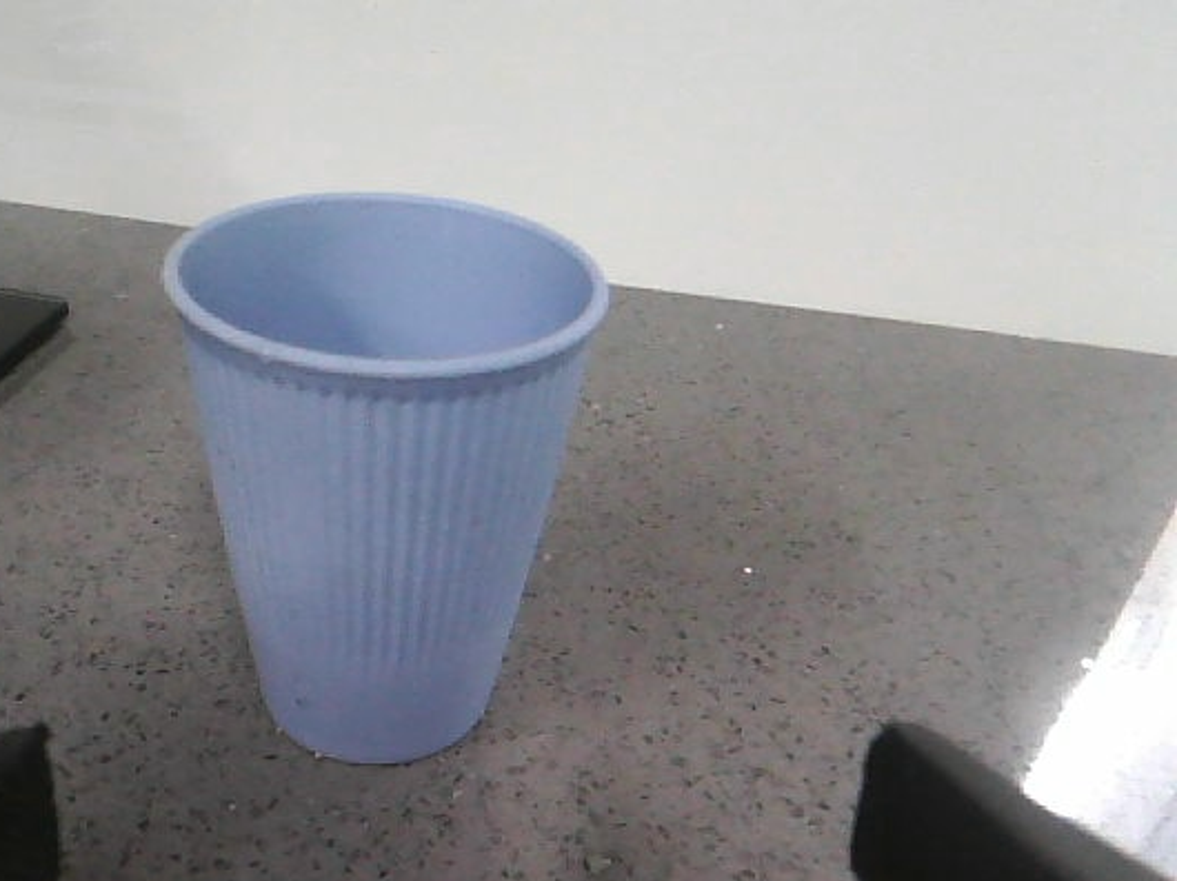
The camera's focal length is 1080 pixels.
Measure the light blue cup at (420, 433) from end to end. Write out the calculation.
Actual size: about 11.5 cm
Edges: (365, 197), (485, 706)
Apparent size = sqrt((485 - 365)^2 + (706 - 197)^2) = 523 px
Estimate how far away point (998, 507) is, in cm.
35.5
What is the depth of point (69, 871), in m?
0.216
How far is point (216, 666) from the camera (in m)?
0.266
